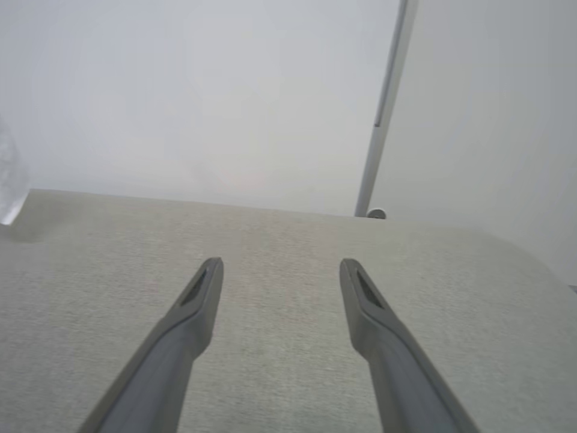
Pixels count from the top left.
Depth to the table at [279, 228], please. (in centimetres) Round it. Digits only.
38
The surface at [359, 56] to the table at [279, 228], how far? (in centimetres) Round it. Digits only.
34
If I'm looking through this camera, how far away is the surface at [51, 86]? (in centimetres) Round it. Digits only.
52
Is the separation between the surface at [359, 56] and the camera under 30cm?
Nope
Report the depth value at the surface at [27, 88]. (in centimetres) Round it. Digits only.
51
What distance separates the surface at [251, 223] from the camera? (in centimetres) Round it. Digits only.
39
